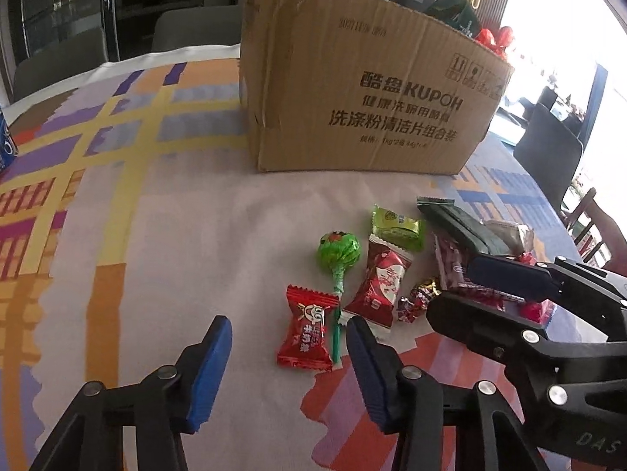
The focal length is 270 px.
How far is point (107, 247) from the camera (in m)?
0.155
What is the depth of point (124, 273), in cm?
14.6
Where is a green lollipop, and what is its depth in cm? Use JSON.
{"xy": [339, 252], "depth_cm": 15.1}
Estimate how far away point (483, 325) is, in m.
0.080
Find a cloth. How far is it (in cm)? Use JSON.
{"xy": [133, 223], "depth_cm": 16.9}
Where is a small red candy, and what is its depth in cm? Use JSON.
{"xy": [303, 349], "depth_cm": 12.6}
